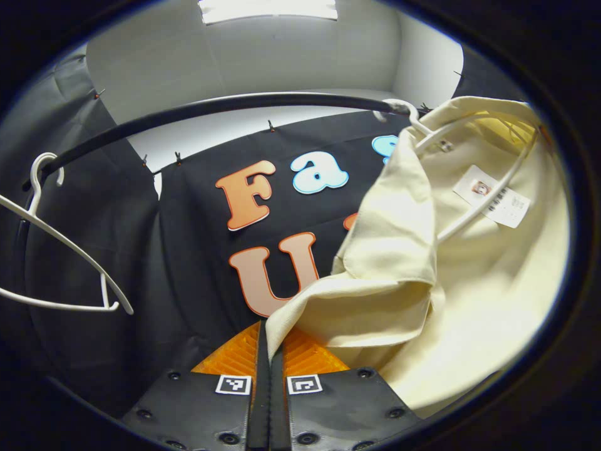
Straight-line distance, the black rail located at (208, 108) to the spot at (239, 275), in m?
0.668

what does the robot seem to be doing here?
handling a garment on a hanger

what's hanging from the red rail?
the rail is actually black, and it has hangers on it, one of them holding a garment.

What's the distance from my viewpoint to the black rail located at (208, 108), in m?
0.137

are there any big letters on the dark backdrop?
yes, there are

Less than 0.34 meters between the lens and the spot at (134, 218)? Answer yes or no.
no

